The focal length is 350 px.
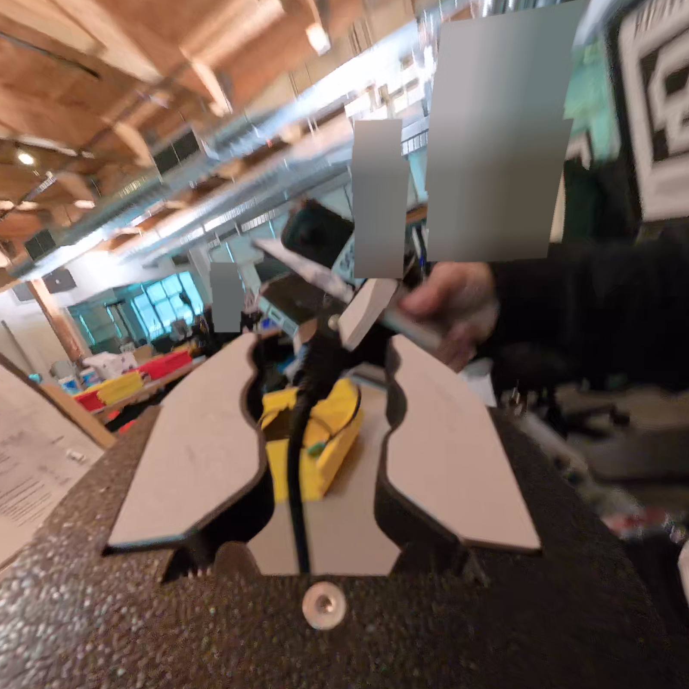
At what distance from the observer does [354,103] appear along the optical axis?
4.996 meters

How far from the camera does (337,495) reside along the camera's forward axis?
474mm

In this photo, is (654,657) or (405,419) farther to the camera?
(405,419)

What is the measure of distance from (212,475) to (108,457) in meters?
0.025

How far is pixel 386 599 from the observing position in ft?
0.156

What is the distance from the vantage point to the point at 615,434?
1426 millimetres

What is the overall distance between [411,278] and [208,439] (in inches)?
7.96

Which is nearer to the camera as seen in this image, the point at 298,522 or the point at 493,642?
the point at 493,642

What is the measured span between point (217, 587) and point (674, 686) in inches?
2.45

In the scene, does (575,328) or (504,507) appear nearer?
(504,507)

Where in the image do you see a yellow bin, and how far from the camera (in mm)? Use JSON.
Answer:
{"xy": [334, 446], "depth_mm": 511}

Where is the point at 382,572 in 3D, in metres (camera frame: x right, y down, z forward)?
(0.036, 0.228, 0.331)

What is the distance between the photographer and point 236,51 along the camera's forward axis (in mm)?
3824

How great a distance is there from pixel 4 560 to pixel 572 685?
570 mm

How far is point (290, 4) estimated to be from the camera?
118.08 inches

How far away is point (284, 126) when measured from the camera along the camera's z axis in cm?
375.8

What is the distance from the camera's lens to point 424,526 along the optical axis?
64 mm

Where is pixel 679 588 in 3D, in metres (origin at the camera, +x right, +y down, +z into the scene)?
(0.270, 0.200, 0.283)
